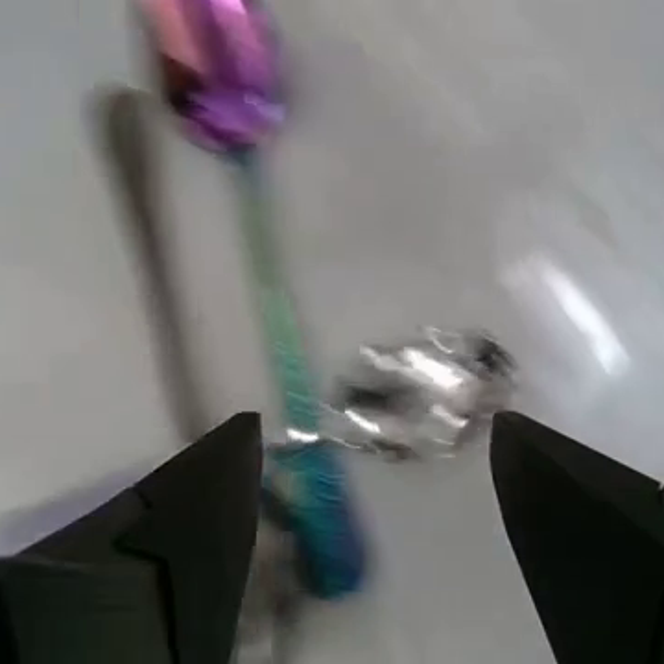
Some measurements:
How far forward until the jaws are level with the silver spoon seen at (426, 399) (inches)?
2.2 inches
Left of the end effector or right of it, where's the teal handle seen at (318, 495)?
left
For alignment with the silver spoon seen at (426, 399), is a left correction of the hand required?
no
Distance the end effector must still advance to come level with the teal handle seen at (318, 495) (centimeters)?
5.0 centimeters
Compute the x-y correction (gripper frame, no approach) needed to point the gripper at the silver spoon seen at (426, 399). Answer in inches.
0.7 inches to the right / 0.8 inches down
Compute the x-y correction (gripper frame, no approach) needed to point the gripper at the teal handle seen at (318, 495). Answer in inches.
0.5 inches to the left / 1.9 inches down
